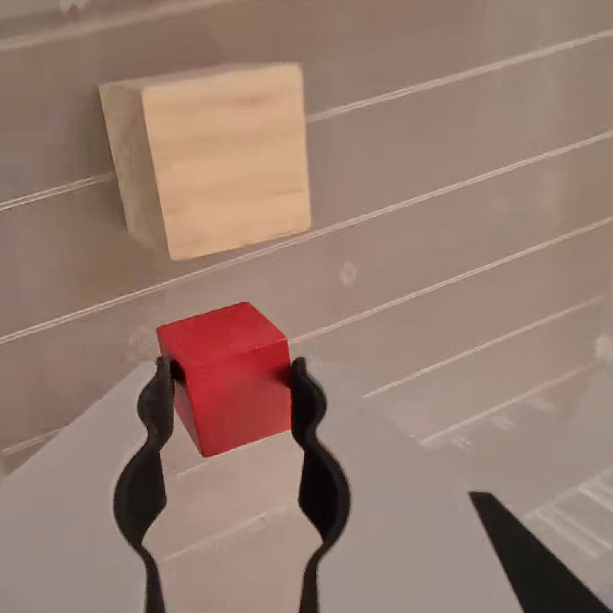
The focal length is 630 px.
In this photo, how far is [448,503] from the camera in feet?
0.298

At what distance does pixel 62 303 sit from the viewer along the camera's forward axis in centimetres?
18.2

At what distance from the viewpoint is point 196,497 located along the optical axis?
22.6cm

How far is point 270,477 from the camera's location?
24.1 cm

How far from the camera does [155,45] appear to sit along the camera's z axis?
0.589ft

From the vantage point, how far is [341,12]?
0.672 ft

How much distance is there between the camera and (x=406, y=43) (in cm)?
21.9
